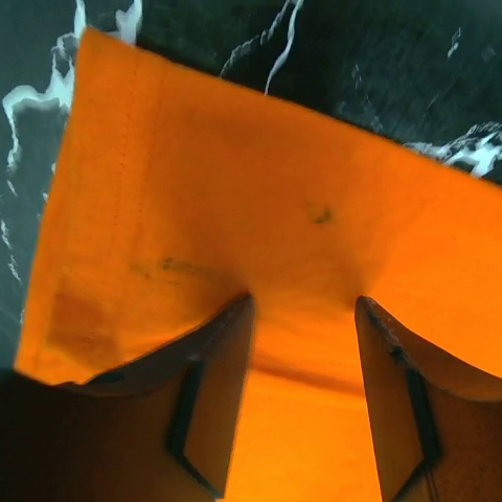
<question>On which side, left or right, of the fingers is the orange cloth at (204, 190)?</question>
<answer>left</answer>
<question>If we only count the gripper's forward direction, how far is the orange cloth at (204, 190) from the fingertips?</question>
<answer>0.017 metres</answer>
